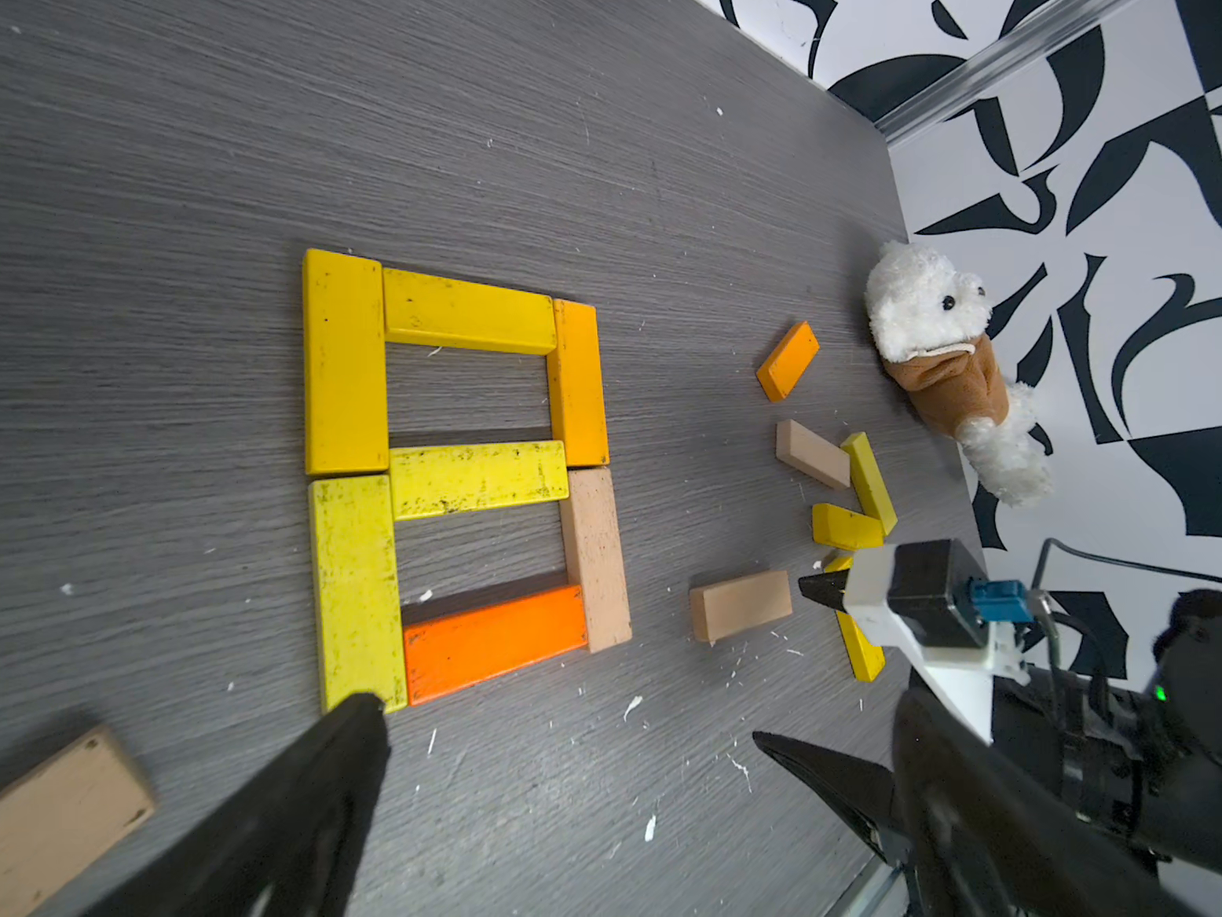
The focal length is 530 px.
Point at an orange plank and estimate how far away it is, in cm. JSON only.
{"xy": [473, 647], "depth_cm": 23.5}
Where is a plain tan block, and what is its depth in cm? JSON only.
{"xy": [803, 450], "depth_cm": 43.6}
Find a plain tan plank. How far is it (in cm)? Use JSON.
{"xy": [588, 512], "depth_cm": 28.8}
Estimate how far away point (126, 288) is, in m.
0.195
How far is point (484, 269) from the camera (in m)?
0.295
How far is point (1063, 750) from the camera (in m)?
0.223
